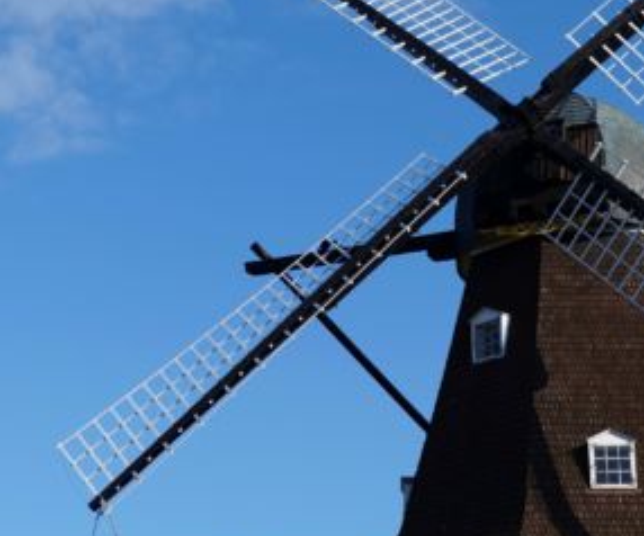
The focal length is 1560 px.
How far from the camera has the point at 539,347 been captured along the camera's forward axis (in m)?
22.3

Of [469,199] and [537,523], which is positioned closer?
[537,523]

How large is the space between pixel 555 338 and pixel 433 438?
93.2 inches

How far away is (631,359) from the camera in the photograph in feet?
72.8

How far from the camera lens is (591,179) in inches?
898

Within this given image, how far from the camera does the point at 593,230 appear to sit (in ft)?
75.7

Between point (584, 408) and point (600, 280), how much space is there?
2379mm

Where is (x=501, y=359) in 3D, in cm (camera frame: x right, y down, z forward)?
(263, 133, 2269)

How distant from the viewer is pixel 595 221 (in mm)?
23094

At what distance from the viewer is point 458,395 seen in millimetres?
23049

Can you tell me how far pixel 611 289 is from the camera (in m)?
22.9

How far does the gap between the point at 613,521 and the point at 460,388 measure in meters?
3.53

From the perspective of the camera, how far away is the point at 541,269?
913 inches

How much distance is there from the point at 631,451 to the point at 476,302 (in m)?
3.80

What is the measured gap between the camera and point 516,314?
75.4ft

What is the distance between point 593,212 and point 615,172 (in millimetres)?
1286

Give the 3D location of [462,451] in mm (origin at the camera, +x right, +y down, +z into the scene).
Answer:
(2031, 2645, 22274)

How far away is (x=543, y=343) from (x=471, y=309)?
1.72 meters

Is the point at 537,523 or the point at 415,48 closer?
the point at 537,523

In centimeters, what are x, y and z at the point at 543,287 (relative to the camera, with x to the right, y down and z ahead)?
(329, 28, 2296)
